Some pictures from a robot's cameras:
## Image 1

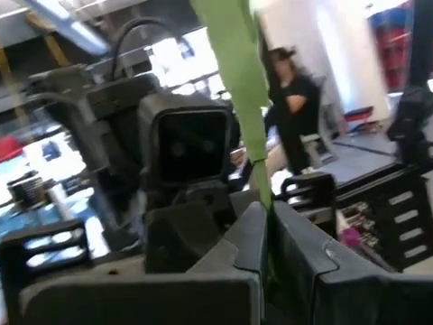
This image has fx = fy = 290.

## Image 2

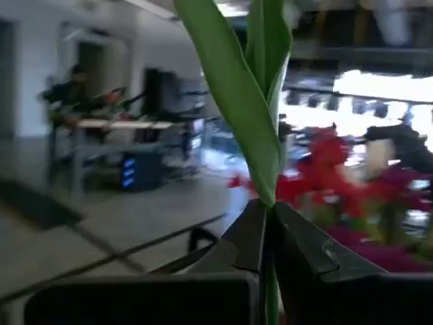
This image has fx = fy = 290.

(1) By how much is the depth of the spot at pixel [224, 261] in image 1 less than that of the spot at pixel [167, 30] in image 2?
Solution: 478.2 cm
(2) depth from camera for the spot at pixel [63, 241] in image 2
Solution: 249.4 cm
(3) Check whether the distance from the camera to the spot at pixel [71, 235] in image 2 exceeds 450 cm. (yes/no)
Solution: no
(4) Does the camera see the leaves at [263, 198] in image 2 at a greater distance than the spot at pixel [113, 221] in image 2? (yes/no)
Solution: no
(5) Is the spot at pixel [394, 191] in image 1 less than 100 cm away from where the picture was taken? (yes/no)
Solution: yes
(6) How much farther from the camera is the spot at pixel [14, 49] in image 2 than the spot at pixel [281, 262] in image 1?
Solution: 425.3 cm
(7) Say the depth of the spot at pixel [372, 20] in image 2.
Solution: 368.6 cm
